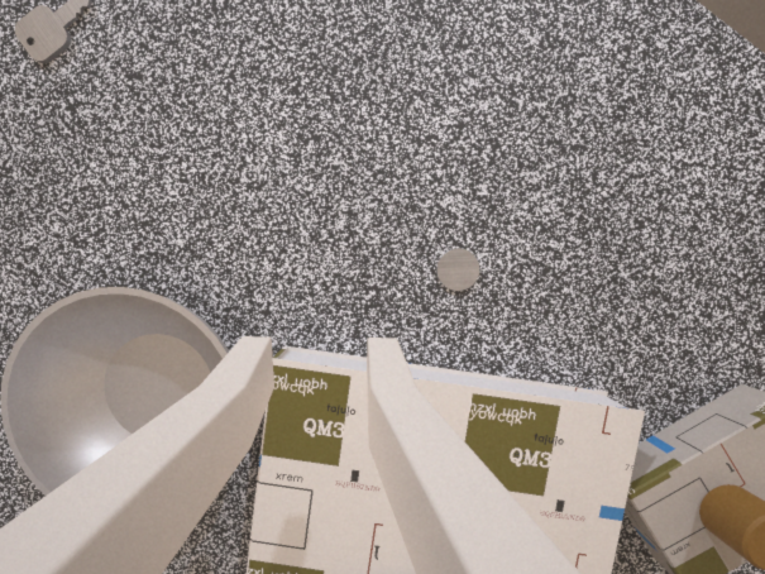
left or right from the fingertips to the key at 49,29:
left
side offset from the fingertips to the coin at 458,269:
right by 6.1 cm
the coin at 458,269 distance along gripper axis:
9.6 cm
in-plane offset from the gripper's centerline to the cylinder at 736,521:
right by 16.7 cm, down by 8.7 cm
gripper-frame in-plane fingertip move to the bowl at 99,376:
left by 12.3 cm, down by 5.0 cm
